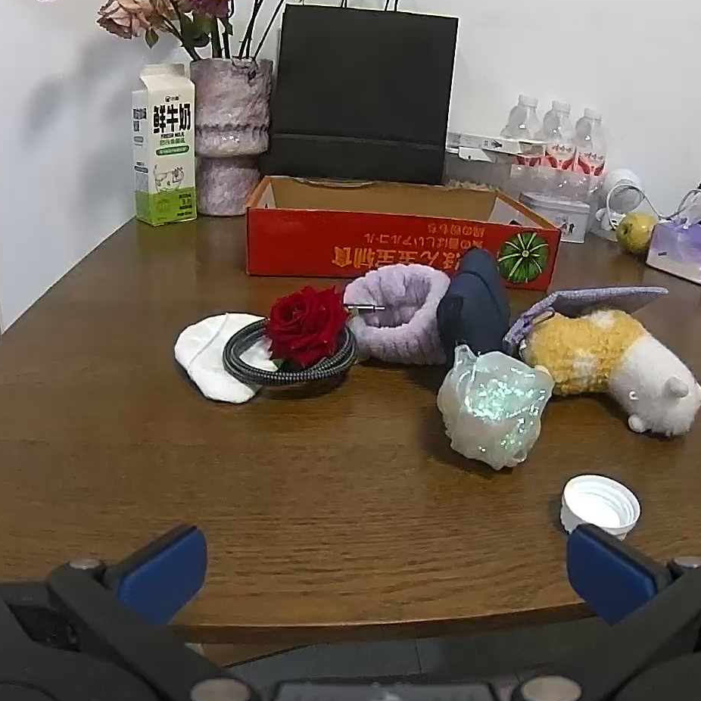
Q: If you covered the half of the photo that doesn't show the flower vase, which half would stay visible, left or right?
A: left
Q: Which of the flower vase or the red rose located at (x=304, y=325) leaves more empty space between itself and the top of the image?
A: the red rose
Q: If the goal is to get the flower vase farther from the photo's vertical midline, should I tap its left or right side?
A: right
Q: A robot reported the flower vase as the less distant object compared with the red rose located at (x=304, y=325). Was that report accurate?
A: no
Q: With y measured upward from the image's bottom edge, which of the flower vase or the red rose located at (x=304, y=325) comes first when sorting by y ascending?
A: the red rose
